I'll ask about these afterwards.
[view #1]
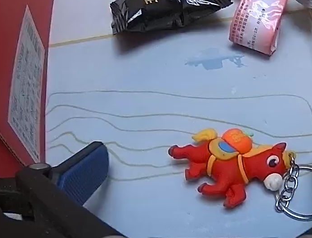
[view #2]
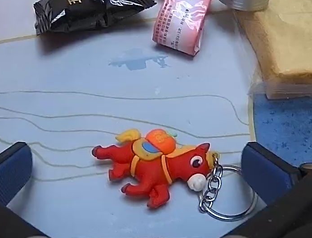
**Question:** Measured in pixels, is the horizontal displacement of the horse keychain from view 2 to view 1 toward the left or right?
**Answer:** right

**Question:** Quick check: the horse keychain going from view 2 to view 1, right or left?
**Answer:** right

